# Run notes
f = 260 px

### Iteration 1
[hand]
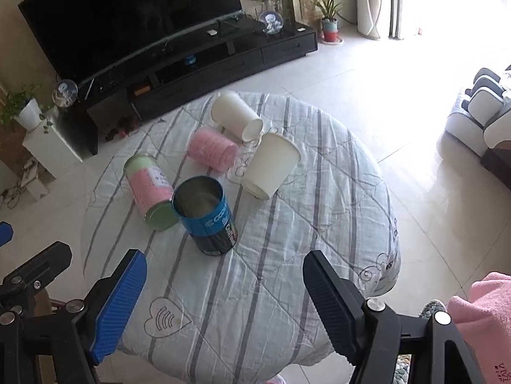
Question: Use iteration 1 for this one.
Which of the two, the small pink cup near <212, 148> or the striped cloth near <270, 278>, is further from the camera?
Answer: the small pink cup


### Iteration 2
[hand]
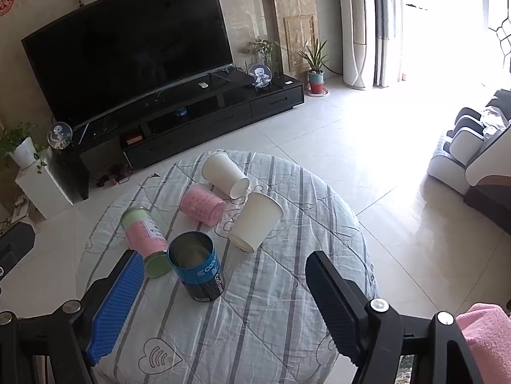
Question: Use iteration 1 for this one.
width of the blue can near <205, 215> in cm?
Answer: 6 cm

